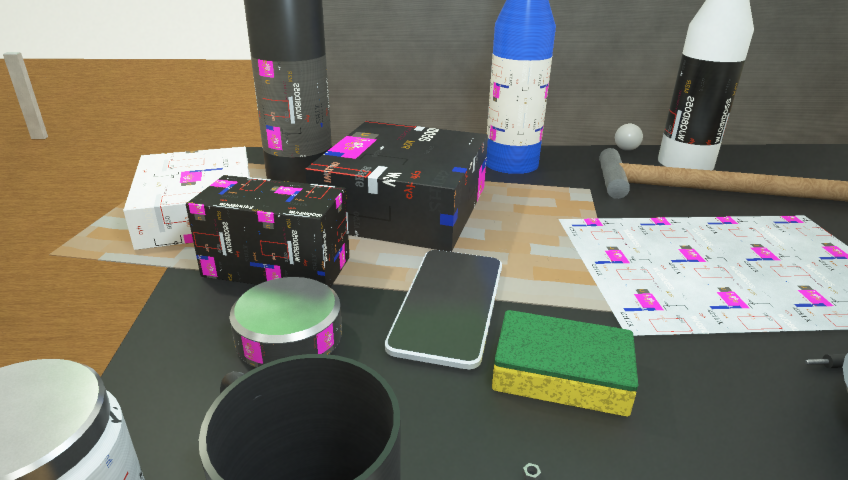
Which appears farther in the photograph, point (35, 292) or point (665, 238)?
point (35, 292)

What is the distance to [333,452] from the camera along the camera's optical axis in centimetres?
33.1

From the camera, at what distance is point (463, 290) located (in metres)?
0.51

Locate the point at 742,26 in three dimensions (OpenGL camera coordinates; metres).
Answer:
(0.390, 0.262, -0.696)

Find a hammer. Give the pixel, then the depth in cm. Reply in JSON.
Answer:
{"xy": [714, 180], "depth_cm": 72.0}

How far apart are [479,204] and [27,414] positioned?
1.678 ft

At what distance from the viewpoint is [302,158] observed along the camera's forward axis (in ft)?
2.31

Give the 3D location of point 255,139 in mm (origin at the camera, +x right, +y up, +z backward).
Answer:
(-915, 546, -3085)

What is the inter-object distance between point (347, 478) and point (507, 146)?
519 millimetres

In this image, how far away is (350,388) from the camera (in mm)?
302

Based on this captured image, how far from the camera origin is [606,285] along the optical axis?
0.54m

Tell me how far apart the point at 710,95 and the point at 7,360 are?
1.77 metres

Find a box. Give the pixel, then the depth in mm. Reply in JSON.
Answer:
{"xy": [172, 189], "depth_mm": 598}

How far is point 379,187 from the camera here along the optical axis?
57.3 centimetres

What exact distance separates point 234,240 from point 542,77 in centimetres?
43.4

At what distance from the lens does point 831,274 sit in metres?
0.56

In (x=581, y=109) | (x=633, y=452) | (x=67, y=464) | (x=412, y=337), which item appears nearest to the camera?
(x=67, y=464)

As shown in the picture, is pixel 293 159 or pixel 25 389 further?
pixel 293 159

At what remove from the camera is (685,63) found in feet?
2.44
